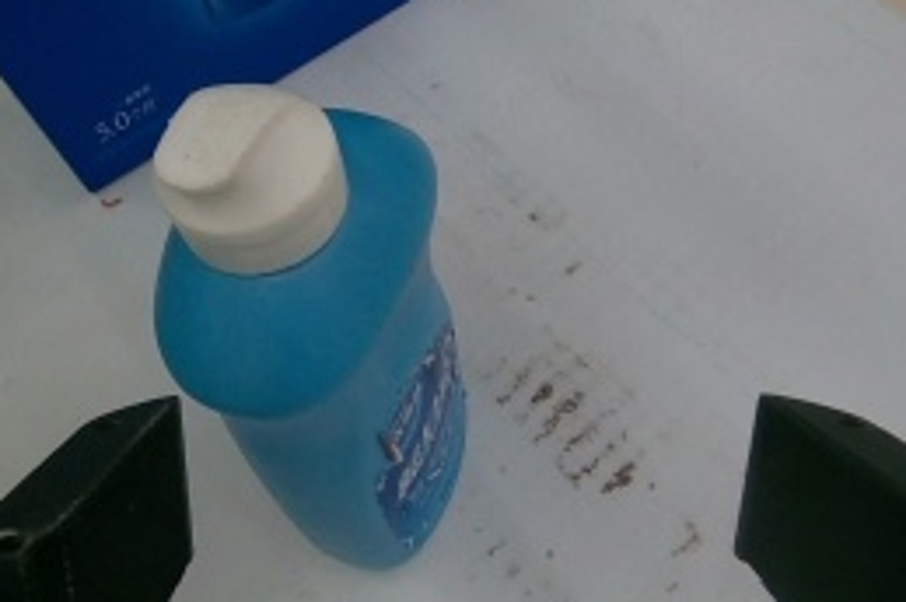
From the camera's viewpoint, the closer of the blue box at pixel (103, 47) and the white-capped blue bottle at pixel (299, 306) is the white-capped blue bottle.
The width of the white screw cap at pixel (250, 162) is 3.2 cm.
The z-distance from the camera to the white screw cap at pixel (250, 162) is 12.0 cm.
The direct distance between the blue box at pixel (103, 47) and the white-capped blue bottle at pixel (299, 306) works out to 24.9 cm.
